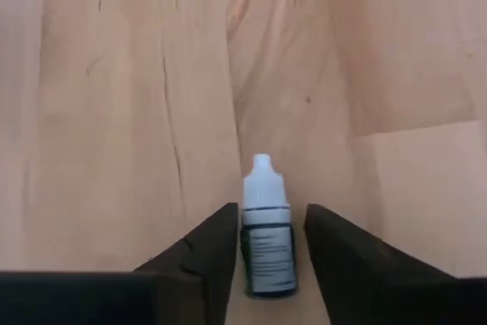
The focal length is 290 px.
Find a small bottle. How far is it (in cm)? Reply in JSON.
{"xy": [268, 247], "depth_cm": 10.3}
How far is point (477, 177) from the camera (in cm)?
10.8
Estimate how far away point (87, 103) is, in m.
0.134
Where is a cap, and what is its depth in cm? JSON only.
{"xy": [264, 189], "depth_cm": 10.9}
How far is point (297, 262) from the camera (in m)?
0.111
